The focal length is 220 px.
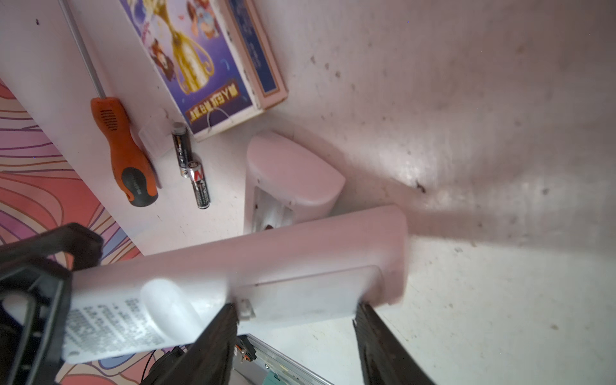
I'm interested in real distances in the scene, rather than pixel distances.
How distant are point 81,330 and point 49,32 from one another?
249 millimetres

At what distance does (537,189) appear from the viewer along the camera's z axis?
0.219ft

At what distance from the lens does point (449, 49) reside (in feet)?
0.203

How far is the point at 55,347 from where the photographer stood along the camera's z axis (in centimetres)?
9.8

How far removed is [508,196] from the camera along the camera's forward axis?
0.072 meters

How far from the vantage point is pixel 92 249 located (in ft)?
0.331

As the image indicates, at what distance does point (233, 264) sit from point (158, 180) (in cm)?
19.8

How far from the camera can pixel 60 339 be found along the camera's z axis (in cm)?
9.8

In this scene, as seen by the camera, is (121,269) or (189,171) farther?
(189,171)

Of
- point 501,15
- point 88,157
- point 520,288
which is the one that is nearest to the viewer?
point 501,15

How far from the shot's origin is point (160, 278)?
3.62 inches

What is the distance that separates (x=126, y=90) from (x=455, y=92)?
0.220 meters

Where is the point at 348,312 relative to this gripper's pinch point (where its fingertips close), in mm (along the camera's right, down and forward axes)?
(24, -1, 0)

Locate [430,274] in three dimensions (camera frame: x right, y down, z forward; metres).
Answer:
(0.066, 0.038, 0.106)

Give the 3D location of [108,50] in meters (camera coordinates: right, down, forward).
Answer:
(-0.137, -0.097, 0.157)

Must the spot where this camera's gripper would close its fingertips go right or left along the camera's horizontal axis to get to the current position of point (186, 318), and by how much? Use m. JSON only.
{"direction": "left", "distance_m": 0.049}

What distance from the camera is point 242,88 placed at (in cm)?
8.5

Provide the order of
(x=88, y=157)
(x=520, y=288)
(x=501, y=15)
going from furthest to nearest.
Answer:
(x=88, y=157)
(x=520, y=288)
(x=501, y=15)

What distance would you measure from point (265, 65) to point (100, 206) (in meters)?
0.674

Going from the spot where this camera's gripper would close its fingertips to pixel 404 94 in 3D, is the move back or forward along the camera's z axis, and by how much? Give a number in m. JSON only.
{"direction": "back", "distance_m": 0.021}

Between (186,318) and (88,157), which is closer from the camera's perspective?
(186,318)

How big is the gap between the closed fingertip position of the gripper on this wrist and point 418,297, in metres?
0.072

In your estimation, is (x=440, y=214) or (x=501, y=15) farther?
(x=440, y=214)

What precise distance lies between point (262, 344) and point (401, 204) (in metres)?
0.370

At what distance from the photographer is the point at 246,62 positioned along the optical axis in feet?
0.265

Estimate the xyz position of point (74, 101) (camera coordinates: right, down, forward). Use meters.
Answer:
(-0.258, -0.100, 0.252)
